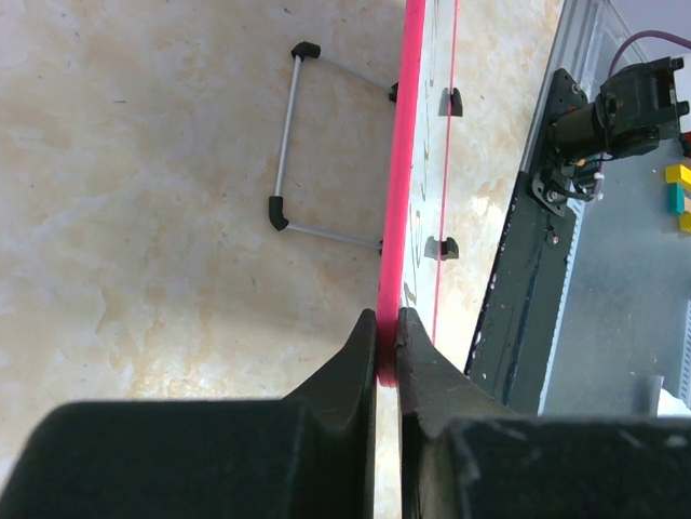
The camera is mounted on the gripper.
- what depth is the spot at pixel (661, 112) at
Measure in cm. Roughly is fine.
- approximately 43 centimetres
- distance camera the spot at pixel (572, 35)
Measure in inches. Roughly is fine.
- approximately 25 inches
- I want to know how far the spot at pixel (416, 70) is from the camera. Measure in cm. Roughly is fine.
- approximately 14 centimetres
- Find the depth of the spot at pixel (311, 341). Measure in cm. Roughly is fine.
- approximately 37 centimetres
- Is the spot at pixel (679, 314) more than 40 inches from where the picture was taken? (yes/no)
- no
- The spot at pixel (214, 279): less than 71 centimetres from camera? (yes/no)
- yes
